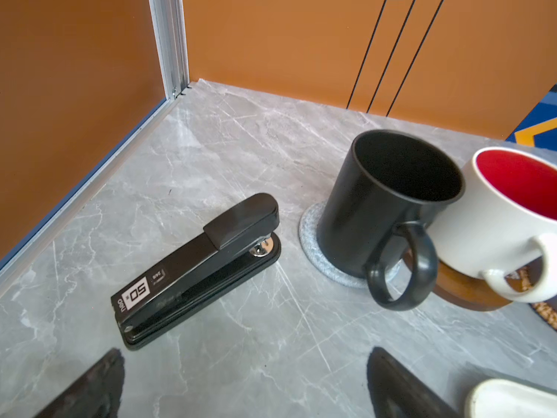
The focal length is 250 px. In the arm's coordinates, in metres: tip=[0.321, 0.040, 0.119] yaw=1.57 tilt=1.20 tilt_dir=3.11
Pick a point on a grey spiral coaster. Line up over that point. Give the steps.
Grey spiral coaster: at (314, 212)
Going straight down, the gripper lands at: (232, 410)
Offset right in the picture ≈ 0.086 m
Offset up in the picture ≈ 0.170 m
Picture right, in the arm's axes = (cos(yaw), sin(yaw)) = (cos(1.57), sin(1.57)) = (0.001, 1.000)
Picture up, in the arm's axes = (-sin(yaw), cos(yaw)) = (-1.000, 0.001)
Move = offset right * picture right + offset up * picture up = 0.086 * (0.001, 1.000) + 0.170 * (-1.000, 0.001) = (-0.170, 0.086) m
Target = tip + move = (0.321, 0.040) + (-0.170, 0.086) = (0.151, 0.126) m
Length of the move = sqrt((-0.170)^2 + 0.086^2) = 0.191 m
Lined up before moving (within 0.02 m)? 0.191 >= 0.02, so no
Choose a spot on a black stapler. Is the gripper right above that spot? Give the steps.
Black stapler: at (237, 248)
Going straight down, the gripper lands at: (232, 410)
Offset right in the picture ≈ -0.001 m
Offset up in the picture ≈ 0.093 m
Picture right, in the arm's axes = (cos(yaw), sin(yaw)) = (cos(1.57), sin(1.57)) = (0.001, 1.000)
Picture up, in the arm's axes = (-sin(yaw), cos(yaw)) = (-1.000, 0.001)
Move = offset right * picture right + offset up * picture up = -0.001 * (0.001, 1.000) + 0.093 * (-1.000, 0.001) = (-0.093, -0.001) m
Target = tip + move = (0.321, 0.040) + (-0.093, -0.001) = (0.228, 0.039) m
Length of the move = sqrt((-0.093)^2 + (-0.001)^2) = 0.093 m
Lined up (within 0.02 m)? 0.093 >= 0.02, so no
